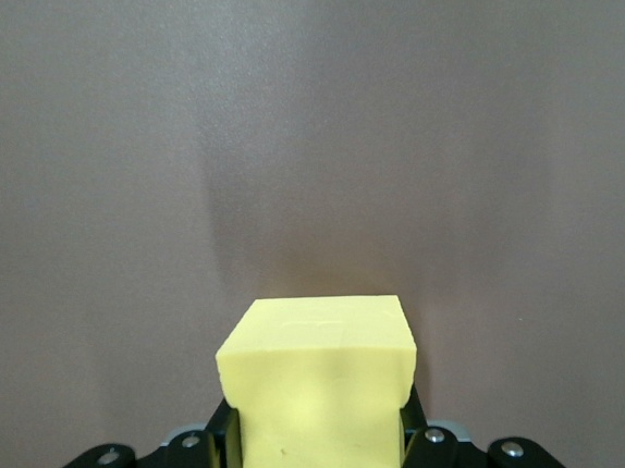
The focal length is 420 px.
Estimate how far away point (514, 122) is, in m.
0.18
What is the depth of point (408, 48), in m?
0.17
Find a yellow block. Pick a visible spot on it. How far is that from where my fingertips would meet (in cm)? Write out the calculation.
Where the fingertips would meet: at (323, 397), depth ≈ 16.4 cm
Yellow block: at (316, 370), depth ≈ 12.6 cm
Ahead = object depth - fingertip depth = 12.6 - 16.4 = -3.8 cm
Right of the fingertips ≈ 0.0 cm
Down from the fingertips ≈ -2.2 cm
Straight-line distance = √(ahead² + right² + down²) = √((-3.8)² + 0.0² + (-2.2)²) = 4.4 cm
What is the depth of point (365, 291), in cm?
18.8
